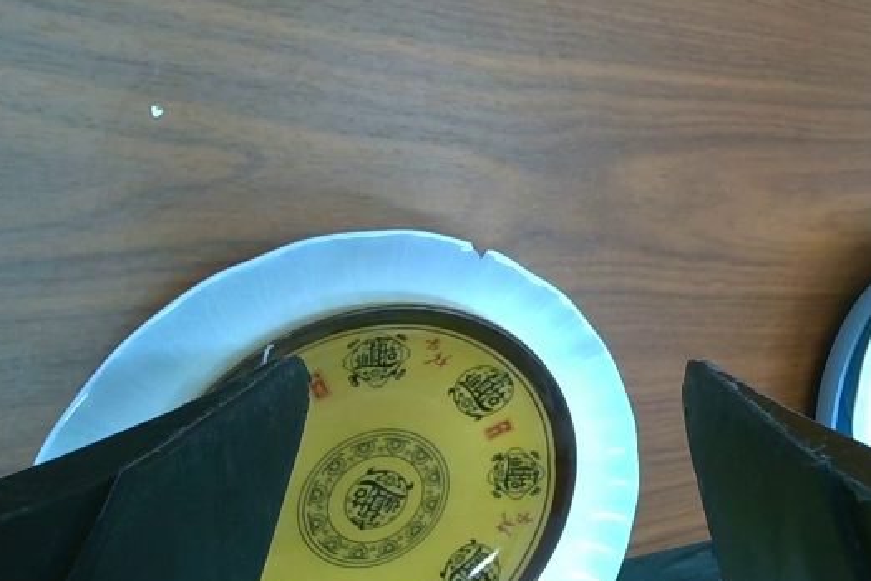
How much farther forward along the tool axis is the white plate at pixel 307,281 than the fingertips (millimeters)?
Estimated 47 mm.
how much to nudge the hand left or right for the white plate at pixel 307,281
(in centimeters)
5.9 cm left to line up with the white plate at pixel 307,281.
